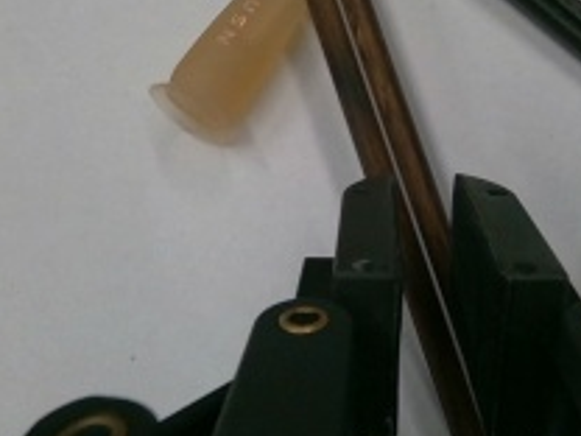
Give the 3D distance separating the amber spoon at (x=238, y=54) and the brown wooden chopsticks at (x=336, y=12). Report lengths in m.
0.029
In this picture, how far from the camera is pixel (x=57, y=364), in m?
0.133
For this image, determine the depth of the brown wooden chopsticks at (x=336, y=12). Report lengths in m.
0.149
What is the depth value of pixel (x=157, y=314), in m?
0.133
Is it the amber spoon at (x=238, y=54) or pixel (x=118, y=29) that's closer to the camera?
amber spoon at (x=238, y=54)
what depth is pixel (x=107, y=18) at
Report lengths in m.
0.164
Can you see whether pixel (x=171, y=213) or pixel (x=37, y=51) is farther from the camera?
pixel (x=37, y=51)
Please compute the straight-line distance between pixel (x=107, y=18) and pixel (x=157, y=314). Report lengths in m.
0.082
